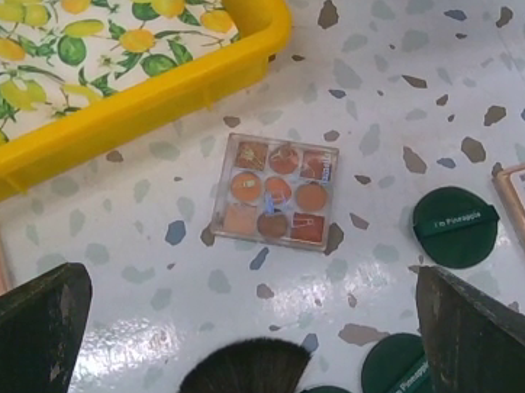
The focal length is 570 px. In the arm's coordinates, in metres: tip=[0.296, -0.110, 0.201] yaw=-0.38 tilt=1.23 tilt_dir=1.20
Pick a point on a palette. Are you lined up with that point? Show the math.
Palette: at (276, 183)
Where the gripper would land, going straight down: (269, 349)
Error right in the image ≈ 0.003 m
Error up in the image ≈ 0.099 m
Image right, in the arm's axes = (cos(yaw), sin(yaw)) = (cos(-0.38), sin(-0.38)) = (0.929, -0.371)
Image up, in the arm's axes = (-sin(yaw), cos(yaw)) = (0.371, 0.929)
Move = error right × image right + error up × image up = 0.003 × (0.929, -0.371) + 0.099 × (0.371, 0.929) = (0.040, 0.091) m
New position = tip + move = (0.296, -0.110) + (0.040, 0.091) = (0.336, -0.019) m
Distance to move = √(0.040² + 0.091²) = 0.099 m
Lined up (within 0.02 m)? 0.099 ≥ 0.02, so no
